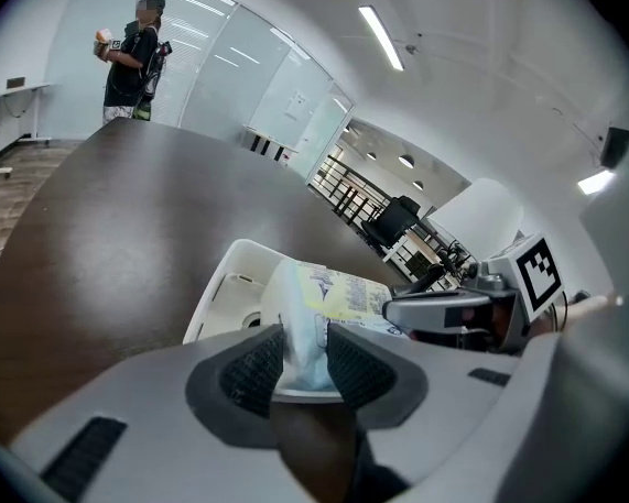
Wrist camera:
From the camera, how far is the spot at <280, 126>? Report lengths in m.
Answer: 2.554 metres
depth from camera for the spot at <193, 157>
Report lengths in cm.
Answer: 35.6 centimetres
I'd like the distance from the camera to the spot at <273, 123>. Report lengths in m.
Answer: 2.455 metres
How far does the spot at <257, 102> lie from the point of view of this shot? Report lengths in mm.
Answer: 2003 millimetres
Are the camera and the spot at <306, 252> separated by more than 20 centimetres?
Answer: yes
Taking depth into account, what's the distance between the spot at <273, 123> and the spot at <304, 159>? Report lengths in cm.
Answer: 116.8 centimetres
